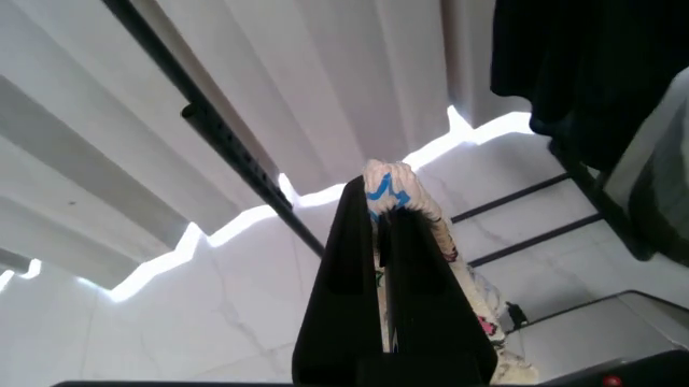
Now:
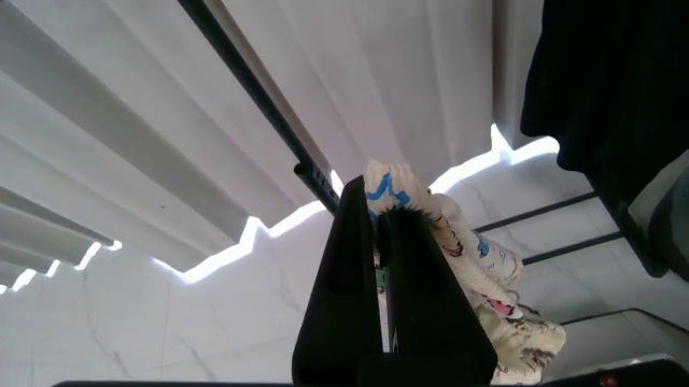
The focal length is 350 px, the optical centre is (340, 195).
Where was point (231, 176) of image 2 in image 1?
[152, 168]
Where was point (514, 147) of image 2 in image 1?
[474, 126]
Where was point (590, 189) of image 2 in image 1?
[561, 171]
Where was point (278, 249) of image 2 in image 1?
[221, 260]
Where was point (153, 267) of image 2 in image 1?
[75, 288]
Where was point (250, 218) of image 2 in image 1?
[188, 224]
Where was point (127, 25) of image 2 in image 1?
out of view
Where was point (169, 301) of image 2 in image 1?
[92, 330]
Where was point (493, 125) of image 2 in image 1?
[449, 103]
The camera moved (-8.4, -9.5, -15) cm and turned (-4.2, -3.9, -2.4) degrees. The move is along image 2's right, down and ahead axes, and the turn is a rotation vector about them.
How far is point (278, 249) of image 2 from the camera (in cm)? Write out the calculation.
In image 1: (221, 260)
Lens distortion: small
Corrected for the turn = (221, 260) rotated by (4.2, 3.9, 2.4) degrees = (246, 228)
Shift in x = 246 − 278 = -32 px
Pixels from centre = 246 − 340 = -94 px
Depth = (focal length × move right − pixels from centre × move ahead) ÷ shift = (350 × (-8.4) − (-94) × (-15)) ÷ (-32) = (-2940 − 1410) ÷ (-32) = -4350 ÷ (-32) = 135.9 cm
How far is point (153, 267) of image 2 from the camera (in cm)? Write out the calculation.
In image 1: (75, 288)
Lens distortion: small
Corrected for the turn = (75, 288) rotated by (4.2, 3.9, 2.4) degrees = (111, 247)
Shift in x = 111 − 153 = -42 px
Pixels from centre = 111 − 340 = -229 px
Depth = (focal length × move right − pixels from centre × move ahead) ÷ shift = (350 × (-8.4) − (-229) × (-15)) ÷ (-42) = (-2940 − 3435) ÷ (-42) = -6375 ÷ (-42) = 151.8 cm
